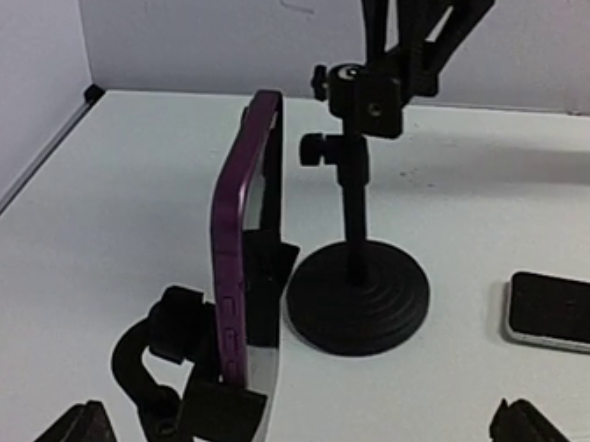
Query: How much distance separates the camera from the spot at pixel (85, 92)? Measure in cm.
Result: about 81.2 centimeters
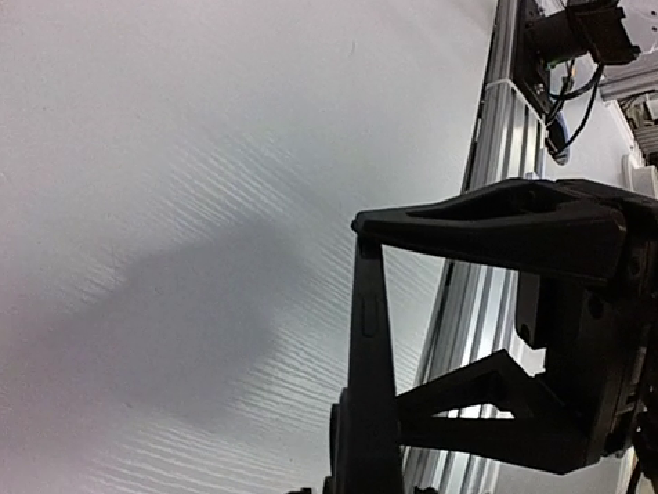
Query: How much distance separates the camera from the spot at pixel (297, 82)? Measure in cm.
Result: about 29.1 centimeters
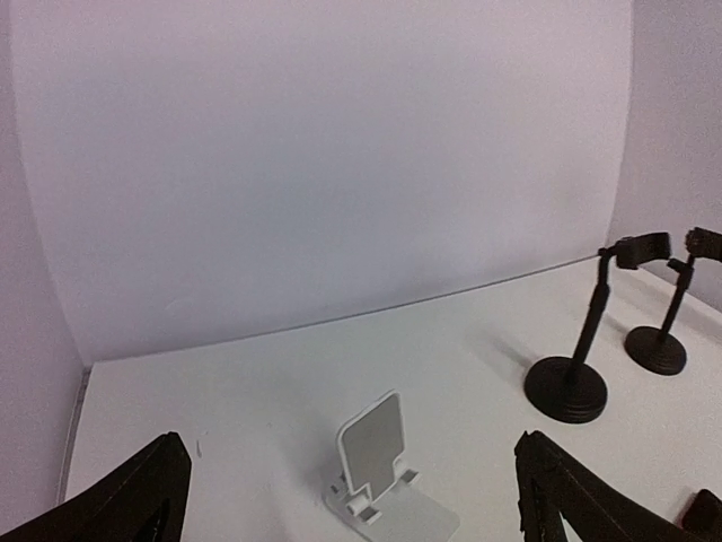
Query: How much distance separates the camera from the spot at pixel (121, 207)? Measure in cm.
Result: about 42.5 centimeters
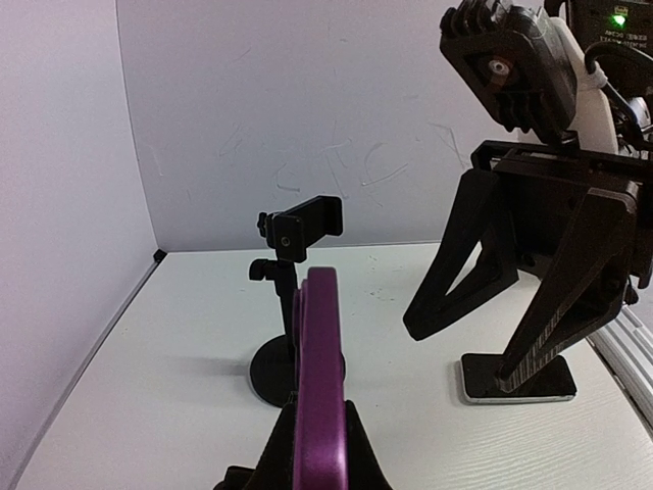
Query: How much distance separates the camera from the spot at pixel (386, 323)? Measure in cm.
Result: about 46.2 centimeters
